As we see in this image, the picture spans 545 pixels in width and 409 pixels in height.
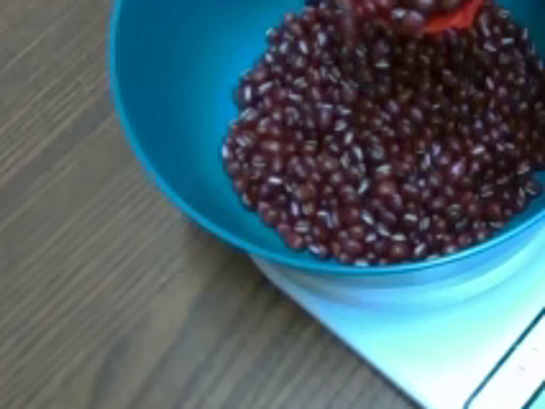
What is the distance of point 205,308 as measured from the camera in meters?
0.355

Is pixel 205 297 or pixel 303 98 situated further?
pixel 205 297

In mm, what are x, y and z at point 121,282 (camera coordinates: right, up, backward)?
(-60, -33, -369)

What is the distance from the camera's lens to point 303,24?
338 millimetres

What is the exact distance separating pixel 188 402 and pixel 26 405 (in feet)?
0.212

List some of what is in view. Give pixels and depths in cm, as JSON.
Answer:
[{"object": "beans", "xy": [395, 136], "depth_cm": 30.4}]

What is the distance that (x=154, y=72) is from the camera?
0.301 m

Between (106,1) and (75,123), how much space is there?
6.4cm

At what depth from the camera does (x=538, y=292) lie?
29.9 centimetres

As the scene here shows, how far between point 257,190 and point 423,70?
0.247ft

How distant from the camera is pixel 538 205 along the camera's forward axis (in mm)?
290

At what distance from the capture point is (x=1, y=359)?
36.7 cm

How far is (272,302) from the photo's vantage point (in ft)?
1.143

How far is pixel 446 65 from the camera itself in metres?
0.310

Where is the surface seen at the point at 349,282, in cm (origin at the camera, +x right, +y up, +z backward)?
(2.3, -2.3, -25.0)

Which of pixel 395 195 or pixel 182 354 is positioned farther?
pixel 182 354

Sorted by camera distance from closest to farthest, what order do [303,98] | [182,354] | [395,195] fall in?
[395,195], [303,98], [182,354]
